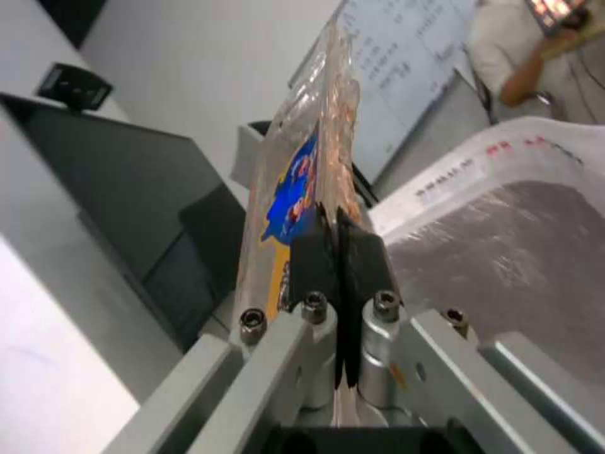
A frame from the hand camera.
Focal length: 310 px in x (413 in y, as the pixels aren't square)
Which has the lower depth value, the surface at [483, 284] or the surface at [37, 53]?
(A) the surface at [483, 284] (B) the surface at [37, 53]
A
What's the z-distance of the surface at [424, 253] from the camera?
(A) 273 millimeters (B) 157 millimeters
A
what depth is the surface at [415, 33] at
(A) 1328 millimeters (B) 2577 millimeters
B
